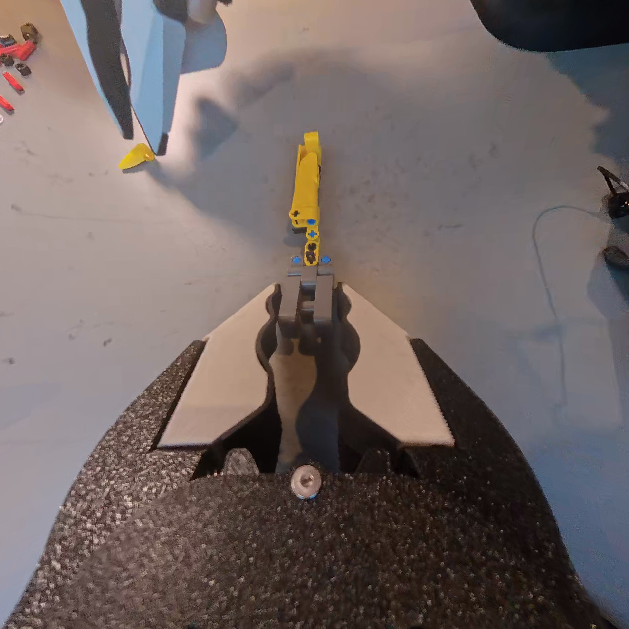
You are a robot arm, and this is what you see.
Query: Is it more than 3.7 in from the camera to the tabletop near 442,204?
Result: Yep.
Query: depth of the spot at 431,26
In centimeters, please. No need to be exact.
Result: 21 cm.
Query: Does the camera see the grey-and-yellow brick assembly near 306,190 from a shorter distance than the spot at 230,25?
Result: Yep.
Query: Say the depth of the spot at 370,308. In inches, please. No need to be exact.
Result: 4 in.
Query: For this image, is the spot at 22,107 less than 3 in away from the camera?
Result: Nope.
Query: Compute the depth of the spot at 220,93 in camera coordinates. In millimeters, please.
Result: 192 mm.
